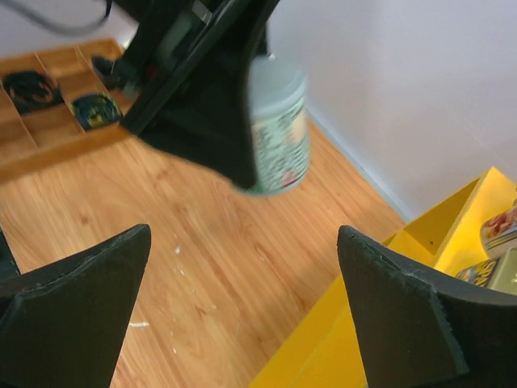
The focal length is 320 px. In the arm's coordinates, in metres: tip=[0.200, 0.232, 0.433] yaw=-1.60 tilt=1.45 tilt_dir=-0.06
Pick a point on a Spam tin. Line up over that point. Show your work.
Spam tin: at (494, 274)
Spot straight below the gripper: (180, 345)
Gap right in the picture ≈ 0.189 m
Gap up in the picture ≈ 0.007 m
Picture right, in the arm's axes = (cos(yaw), sin(yaw)) = (cos(-1.60), sin(-1.60)) = (-0.029, -1.000)
Picture up, in the arm's axes = (-sin(yaw), cos(yaw)) = (1.000, -0.029)
Move = gap right × picture right + gap up × picture up = 0.189 × (-0.029, -1.000) + 0.007 × (1.000, -0.029) = (0.002, -0.189) m
Goal = tip + move = (0.200, 0.232) + (0.002, -0.189) = (0.202, 0.043) m
Length of the move = √(0.002² + (-0.189)²) = 0.189 m
Already lined up (within 0.02 m)? 0.189 ≥ 0.02, so no
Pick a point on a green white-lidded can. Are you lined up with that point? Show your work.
Green white-lidded can: at (277, 85)
Spot straight below the gripper: (180, 345)
Gap right in the picture ≈ 0.012 m
Gap up in the picture ≈ 0.082 m
Picture right, in the arm's axes = (cos(yaw), sin(yaw)) = (cos(-1.60), sin(-1.60)) = (-0.029, -1.000)
Picture up, in the arm's axes = (-sin(yaw), cos(yaw)) = (1.000, -0.029)
Move = gap right × picture right + gap up × picture up = 0.012 × (-0.029, -1.000) + 0.082 × (1.000, -0.029) = (0.082, -0.014) m
Goal = tip + move = (0.200, 0.232) + (0.082, -0.014) = (0.282, 0.218) m
Length of the move = √(0.082² + (-0.014)²) = 0.083 m
Lined up (within 0.02 m)? 0.083 ≥ 0.02, so no
